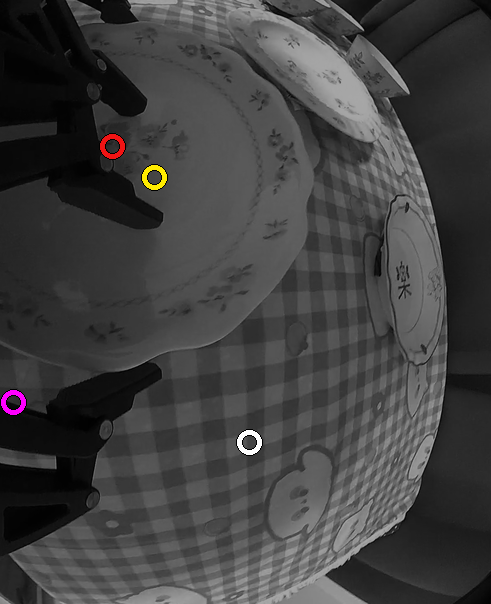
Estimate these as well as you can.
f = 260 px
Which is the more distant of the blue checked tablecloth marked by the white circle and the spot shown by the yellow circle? blue checked tablecloth marked by the white circle
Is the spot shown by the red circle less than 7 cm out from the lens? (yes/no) no
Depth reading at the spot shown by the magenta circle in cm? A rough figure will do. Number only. 8
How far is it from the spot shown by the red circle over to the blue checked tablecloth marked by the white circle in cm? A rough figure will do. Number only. 20
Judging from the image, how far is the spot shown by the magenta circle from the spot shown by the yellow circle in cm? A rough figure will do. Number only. 14
